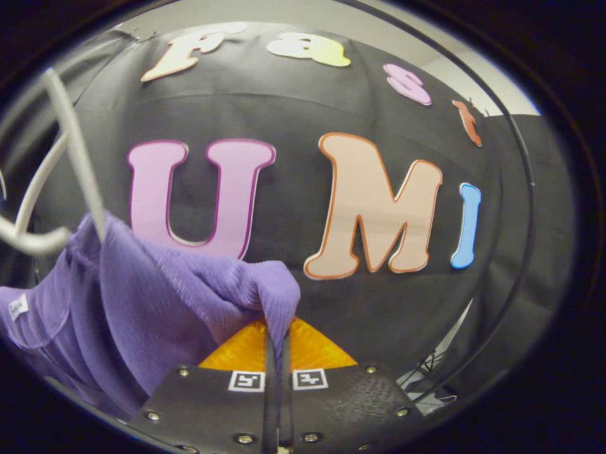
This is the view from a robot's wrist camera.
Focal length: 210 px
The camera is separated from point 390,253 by 406 mm.
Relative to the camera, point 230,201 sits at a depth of 323 mm.
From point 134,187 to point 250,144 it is 245 mm.
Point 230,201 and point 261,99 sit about 245 mm from each other.
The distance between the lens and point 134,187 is 277 mm.
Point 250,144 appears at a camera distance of 317 mm.
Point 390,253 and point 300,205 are 230 mm apart.
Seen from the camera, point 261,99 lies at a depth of 320 mm.
